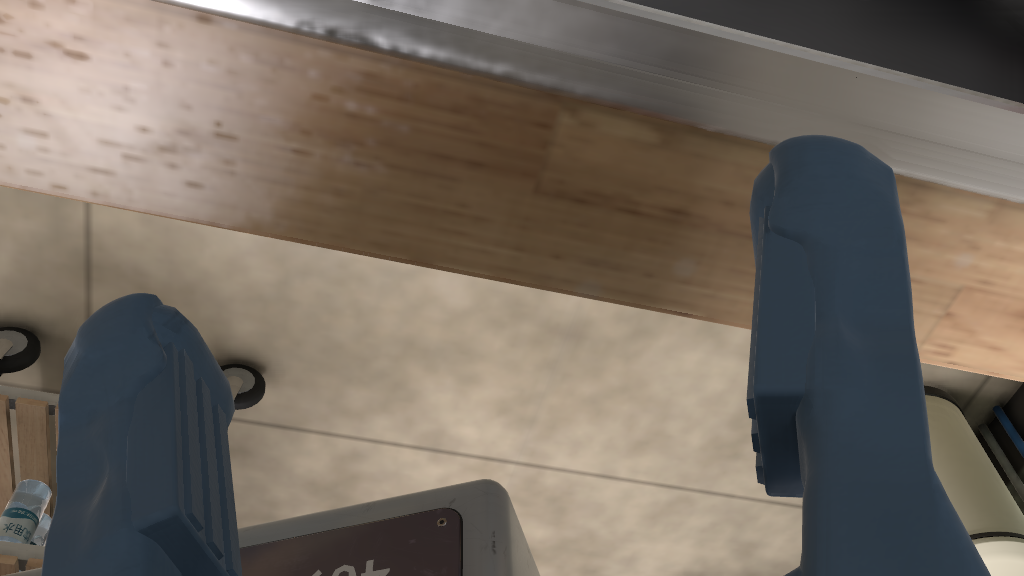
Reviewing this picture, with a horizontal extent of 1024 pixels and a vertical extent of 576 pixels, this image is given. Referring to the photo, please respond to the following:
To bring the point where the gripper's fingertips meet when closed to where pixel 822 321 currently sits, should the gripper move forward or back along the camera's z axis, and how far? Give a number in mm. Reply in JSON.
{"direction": "back", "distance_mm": 33}

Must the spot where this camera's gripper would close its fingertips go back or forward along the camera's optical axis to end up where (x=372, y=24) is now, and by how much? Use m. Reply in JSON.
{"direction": "forward", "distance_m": 0.197}

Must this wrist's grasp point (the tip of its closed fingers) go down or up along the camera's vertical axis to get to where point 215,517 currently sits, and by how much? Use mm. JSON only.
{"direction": "down", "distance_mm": 26}

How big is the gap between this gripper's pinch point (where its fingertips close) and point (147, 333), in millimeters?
42

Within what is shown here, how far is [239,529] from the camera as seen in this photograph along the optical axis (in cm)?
37.0

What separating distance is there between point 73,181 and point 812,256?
1.090 feet

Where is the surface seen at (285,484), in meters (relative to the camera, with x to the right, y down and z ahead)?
(-0.448, 0.389, 1.812)

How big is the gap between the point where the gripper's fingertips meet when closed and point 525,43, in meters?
0.223

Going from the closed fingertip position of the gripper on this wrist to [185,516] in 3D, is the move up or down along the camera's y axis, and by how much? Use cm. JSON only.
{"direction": "down", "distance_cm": 2.4}

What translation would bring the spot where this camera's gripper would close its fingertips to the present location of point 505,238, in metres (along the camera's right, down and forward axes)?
(0.002, -0.020, 0.258)

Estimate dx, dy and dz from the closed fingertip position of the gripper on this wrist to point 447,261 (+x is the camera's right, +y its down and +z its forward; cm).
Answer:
(-2.2, -1.0, 26.4)

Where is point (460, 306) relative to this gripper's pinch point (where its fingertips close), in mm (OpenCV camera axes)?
(-83, 32, 1436)

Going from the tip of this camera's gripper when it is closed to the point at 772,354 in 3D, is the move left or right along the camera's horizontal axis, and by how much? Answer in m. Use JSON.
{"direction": "right", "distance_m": 0.030}

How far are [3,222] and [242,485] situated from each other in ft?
2.218

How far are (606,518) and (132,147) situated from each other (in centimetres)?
168.9

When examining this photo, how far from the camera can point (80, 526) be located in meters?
0.094

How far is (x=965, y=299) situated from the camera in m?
0.411

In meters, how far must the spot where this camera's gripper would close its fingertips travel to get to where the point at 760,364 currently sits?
0.047

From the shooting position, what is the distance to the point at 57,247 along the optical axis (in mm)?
1455

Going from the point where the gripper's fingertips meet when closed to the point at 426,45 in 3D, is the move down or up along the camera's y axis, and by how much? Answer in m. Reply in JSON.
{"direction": "up", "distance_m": 0.085}
